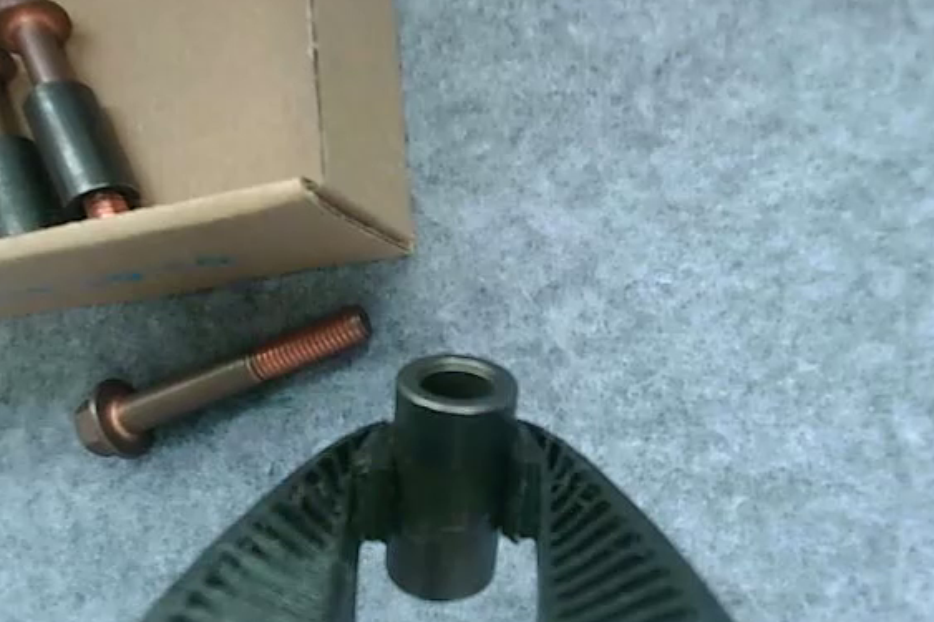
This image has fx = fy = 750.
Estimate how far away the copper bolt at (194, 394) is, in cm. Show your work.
Physical size ≈ 7.3 cm
Endpoints: (77, 430), (367, 341)
Apparent size = √((367 - 77)² + (430 - 341)²) = 303 px
Depth = focal length · physical size / apparent size = 750 · 7.3 / 303 = 18.1 cm
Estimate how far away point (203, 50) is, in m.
0.203
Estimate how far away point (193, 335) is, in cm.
19.4
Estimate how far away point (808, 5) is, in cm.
16.7
